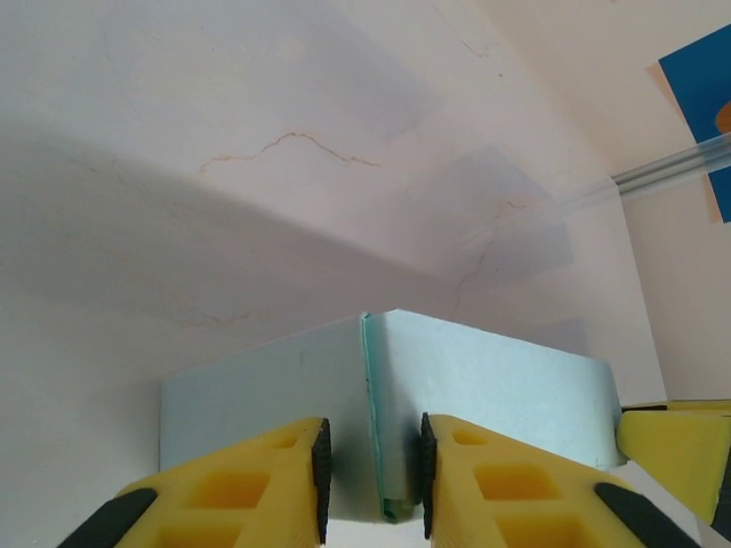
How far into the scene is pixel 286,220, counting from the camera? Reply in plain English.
Pixel 286,220 sits 218 millimetres from the camera.
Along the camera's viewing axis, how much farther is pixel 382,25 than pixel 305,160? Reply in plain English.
Pixel 382,25 is farther from the camera than pixel 305,160 by 96 millimetres.
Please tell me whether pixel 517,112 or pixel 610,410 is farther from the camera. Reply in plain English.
Between pixel 610,410 and pixel 517,112, the one that lies farther from the camera is pixel 517,112.
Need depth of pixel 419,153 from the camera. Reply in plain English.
From the viewpoint of this photo, pixel 419,153 is 325 millimetres away.
